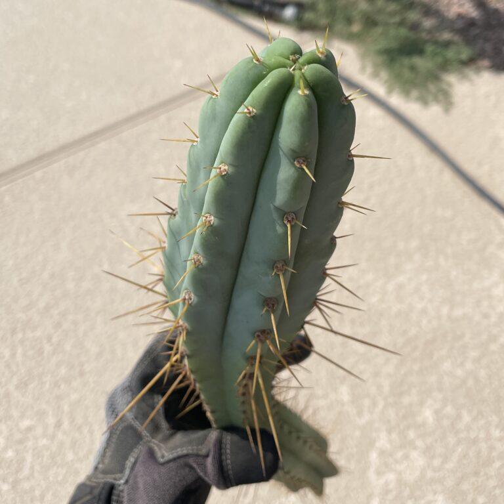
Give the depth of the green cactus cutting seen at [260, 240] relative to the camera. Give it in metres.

0.406 m

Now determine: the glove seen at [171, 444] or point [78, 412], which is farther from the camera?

point [78, 412]

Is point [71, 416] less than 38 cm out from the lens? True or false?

false

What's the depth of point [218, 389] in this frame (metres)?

0.488 m

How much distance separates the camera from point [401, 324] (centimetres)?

67.6 cm

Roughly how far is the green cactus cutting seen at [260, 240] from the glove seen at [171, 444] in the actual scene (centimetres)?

15.7 cm

